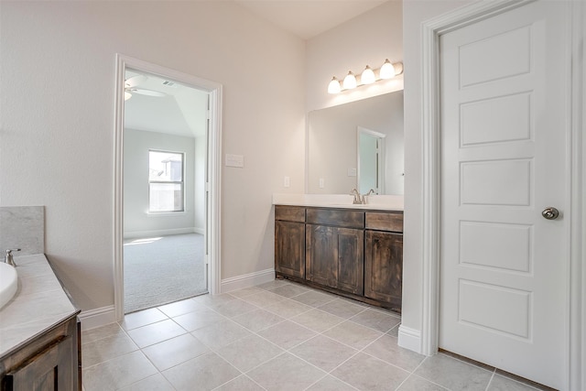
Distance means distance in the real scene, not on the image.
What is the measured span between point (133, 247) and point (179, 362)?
159 inches

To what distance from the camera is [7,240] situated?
5.87ft

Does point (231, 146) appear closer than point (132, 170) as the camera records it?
Yes

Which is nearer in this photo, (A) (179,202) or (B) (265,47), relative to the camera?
(B) (265,47)

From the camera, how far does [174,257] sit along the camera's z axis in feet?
14.4

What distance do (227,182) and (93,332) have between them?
156cm

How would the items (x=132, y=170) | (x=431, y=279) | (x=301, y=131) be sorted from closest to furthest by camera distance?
(x=431, y=279)
(x=301, y=131)
(x=132, y=170)

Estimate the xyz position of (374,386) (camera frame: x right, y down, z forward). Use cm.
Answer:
(41, 96, 148)

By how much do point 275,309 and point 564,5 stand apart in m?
2.59

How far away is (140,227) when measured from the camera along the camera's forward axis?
6398 millimetres

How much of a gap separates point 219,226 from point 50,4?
1.99 meters

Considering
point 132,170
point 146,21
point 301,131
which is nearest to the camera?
point 146,21

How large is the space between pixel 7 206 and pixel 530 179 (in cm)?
299

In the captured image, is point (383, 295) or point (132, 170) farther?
point (132, 170)

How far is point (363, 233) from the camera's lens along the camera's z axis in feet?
8.36

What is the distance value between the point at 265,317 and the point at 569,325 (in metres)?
1.80

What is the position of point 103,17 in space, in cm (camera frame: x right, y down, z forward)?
(-137, -128, 213)

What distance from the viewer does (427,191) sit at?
70.6 inches

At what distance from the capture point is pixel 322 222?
9.46ft

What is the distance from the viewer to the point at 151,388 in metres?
1.46

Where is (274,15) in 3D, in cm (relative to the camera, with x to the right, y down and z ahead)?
(-20, -192, 314)

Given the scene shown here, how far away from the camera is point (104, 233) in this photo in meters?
2.16

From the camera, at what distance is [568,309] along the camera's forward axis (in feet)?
4.56
